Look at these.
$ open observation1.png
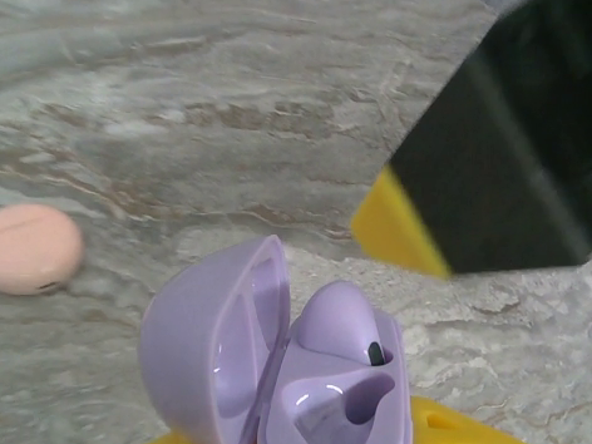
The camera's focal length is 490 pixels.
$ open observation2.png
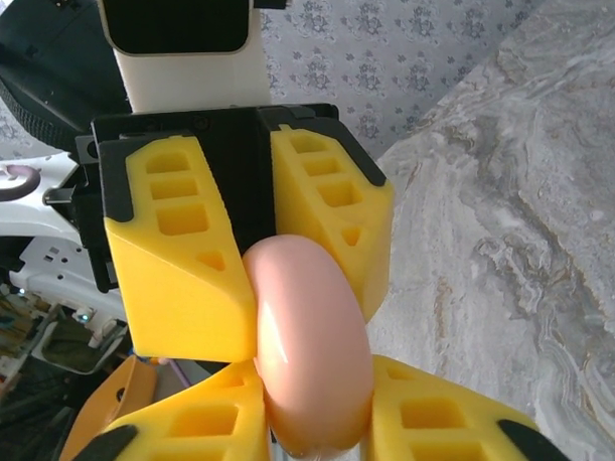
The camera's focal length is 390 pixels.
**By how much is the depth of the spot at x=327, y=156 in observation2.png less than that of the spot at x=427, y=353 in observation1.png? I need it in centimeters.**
17.0 centimeters

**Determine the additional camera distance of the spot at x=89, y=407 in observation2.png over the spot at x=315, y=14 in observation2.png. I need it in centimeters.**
roughly 29.7 centimeters

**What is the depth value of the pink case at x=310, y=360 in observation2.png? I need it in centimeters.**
roughly 6.7 centimeters

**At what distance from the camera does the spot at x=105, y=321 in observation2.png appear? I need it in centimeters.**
roughly 131.7 centimeters

